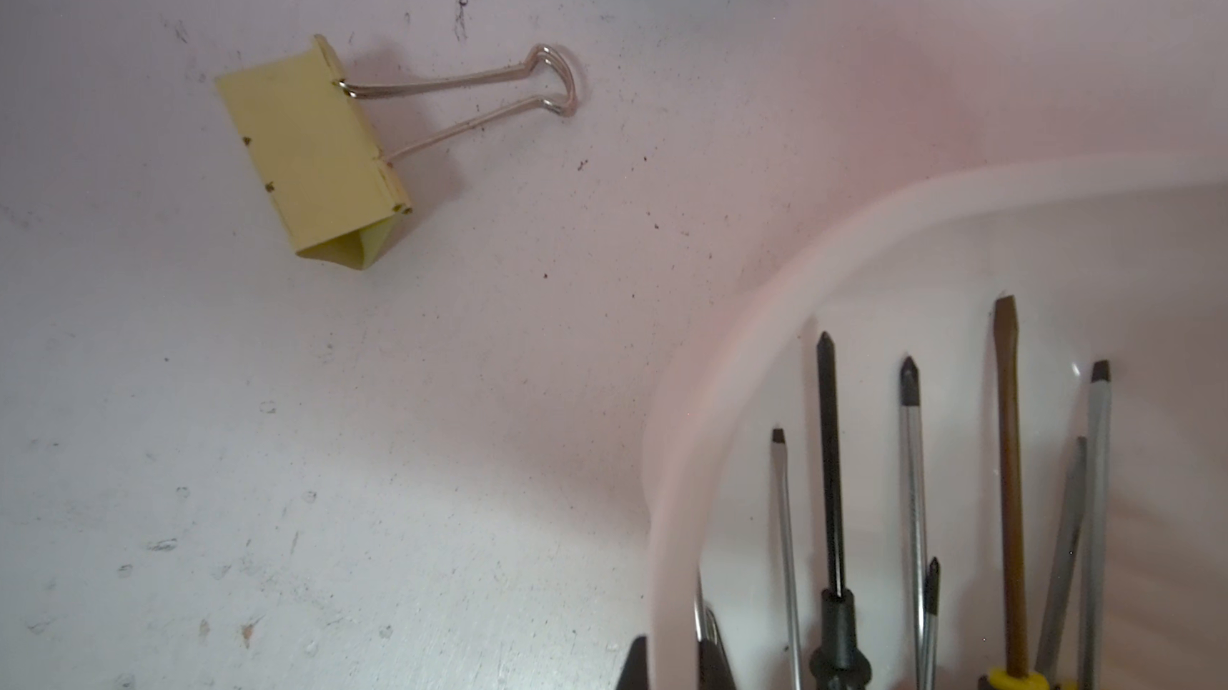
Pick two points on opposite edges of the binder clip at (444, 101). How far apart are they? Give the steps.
True span ≈ 9.6 cm
Endpoints: (264, 186), (556, 49)
Apparent span = sqrt((556 - 264)^2 + (186 - 49)^2) = 323 px
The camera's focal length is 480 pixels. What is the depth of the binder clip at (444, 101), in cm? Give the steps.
Depth = focal length * true span / apparent span = 480 * 9.6 / 323 = 14.3 cm
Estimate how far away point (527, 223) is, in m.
0.162
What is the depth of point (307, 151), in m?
0.133
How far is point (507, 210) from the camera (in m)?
0.162
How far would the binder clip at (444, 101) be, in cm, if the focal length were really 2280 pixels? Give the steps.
Depth = focal length * true span / apparent span = 2280 * 9.6 / 323 = 67.8 cm
